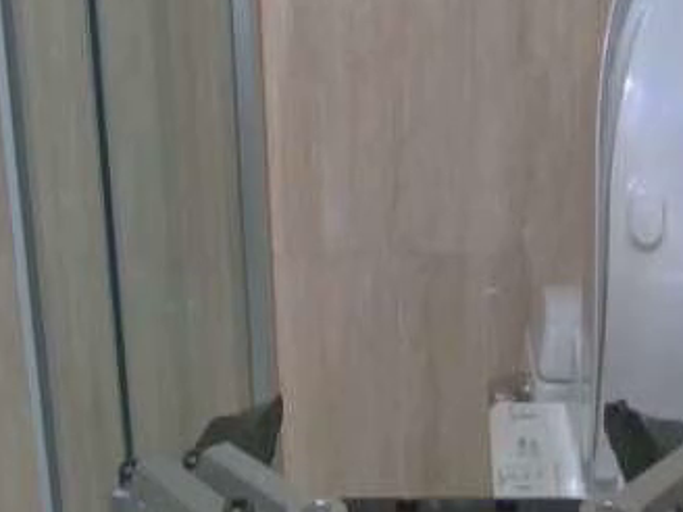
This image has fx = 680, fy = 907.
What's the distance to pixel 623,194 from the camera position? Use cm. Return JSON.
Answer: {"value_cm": 60.2}
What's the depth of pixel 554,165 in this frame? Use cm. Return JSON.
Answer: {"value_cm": 92.9}
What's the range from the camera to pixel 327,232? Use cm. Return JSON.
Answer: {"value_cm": 99.2}
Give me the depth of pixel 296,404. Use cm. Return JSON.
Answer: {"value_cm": 101.8}
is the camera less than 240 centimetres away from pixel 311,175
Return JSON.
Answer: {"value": true}
